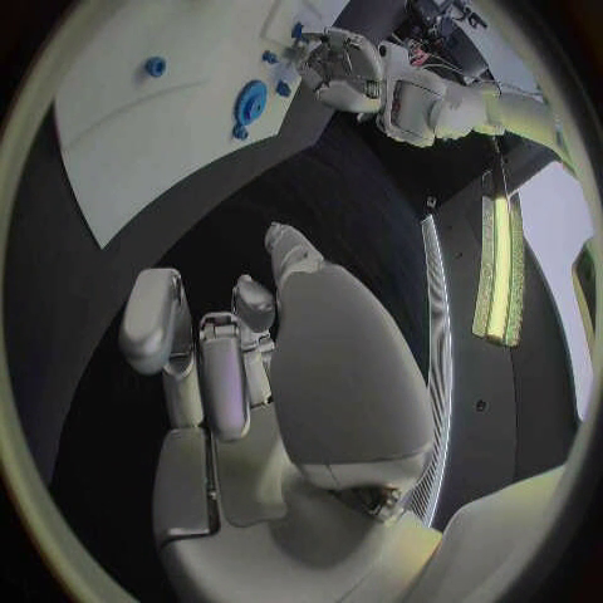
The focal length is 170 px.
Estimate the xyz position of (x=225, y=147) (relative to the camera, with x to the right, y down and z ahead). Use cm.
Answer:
(-12.0, -20.7, 22.5)

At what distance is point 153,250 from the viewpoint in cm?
22.1

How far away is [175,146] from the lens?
137 millimetres

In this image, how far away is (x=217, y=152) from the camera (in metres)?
0.22

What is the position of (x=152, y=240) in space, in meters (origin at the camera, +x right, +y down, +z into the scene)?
(-0.230, -0.077, 0.205)

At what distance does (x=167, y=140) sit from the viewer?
0.12 m

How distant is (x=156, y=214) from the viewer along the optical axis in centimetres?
18.1

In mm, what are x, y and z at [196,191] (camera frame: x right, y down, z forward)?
(-176, -154, 242)

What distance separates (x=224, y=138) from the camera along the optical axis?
206 mm

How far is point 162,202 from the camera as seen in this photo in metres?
0.18

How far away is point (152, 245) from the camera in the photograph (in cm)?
21.2

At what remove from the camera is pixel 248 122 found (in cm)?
20.1
